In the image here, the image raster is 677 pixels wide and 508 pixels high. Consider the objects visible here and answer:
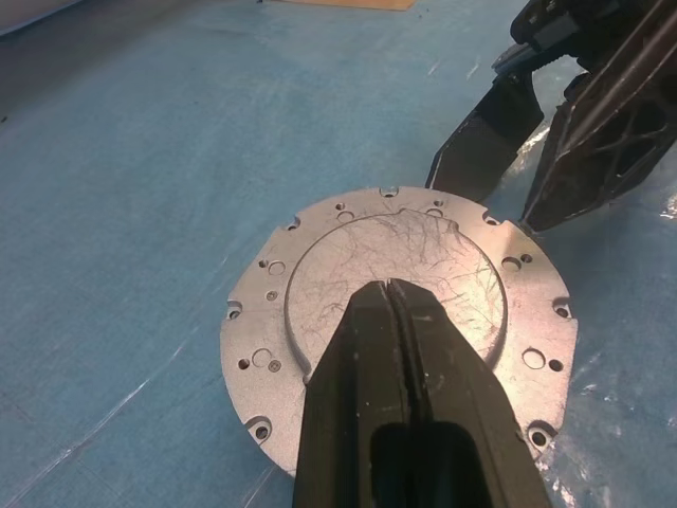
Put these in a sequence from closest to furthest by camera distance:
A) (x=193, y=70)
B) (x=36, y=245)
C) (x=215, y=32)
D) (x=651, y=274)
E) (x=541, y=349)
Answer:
(x=541, y=349)
(x=651, y=274)
(x=36, y=245)
(x=193, y=70)
(x=215, y=32)

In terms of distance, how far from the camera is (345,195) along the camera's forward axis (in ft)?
0.468

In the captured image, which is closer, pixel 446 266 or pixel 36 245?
pixel 446 266

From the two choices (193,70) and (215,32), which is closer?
(193,70)

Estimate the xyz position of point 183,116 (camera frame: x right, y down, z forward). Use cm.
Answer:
(-10.3, -9.2, 26.7)

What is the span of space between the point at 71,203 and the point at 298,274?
17.8 cm

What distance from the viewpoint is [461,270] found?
0.110 meters

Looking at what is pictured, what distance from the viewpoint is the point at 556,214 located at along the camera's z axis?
0.116 meters

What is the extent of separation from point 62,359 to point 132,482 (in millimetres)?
63

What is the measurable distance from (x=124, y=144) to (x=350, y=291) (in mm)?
216

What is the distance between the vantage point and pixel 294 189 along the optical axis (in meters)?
0.205

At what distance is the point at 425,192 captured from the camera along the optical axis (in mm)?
136

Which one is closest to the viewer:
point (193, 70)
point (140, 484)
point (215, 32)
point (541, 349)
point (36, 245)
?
point (541, 349)

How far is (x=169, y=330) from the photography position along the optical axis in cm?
16.2

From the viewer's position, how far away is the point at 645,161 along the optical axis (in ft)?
0.364

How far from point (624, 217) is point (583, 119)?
8.3 centimetres

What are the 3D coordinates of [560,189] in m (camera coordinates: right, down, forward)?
(0.059, -0.018, 0.111)

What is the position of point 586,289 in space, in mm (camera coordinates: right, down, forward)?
(88, 11, 147)

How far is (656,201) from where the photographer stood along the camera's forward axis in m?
0.168

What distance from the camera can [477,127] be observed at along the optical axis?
170mm

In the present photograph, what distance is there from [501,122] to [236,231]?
125mm

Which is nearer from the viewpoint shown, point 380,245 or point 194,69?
point 380,245

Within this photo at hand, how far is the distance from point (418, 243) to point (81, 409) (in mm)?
131
